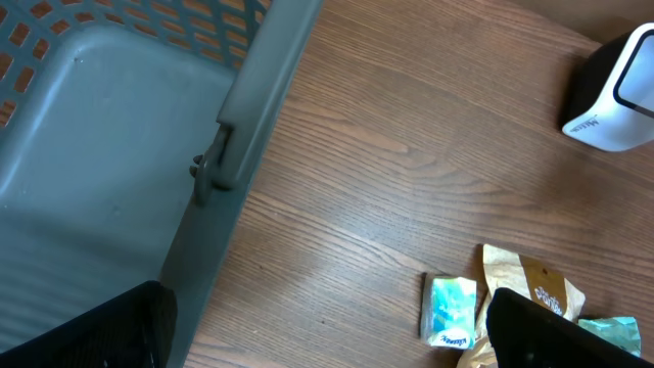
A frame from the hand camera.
the teal packet at pixel (448, 292) lateral displacement from the jaws ... 12.9 centimeters right
the grey basket at pixel (126, 71) in-plane TCP correction ... 21.4 centimeters left, then 2.7 centimeters up
the grey basket at pixel (126, 71) range from camera ... 34.8 centimeters
gripper advance to level with the teal packet at pixel (448, 292) ... 19.7 centimeters
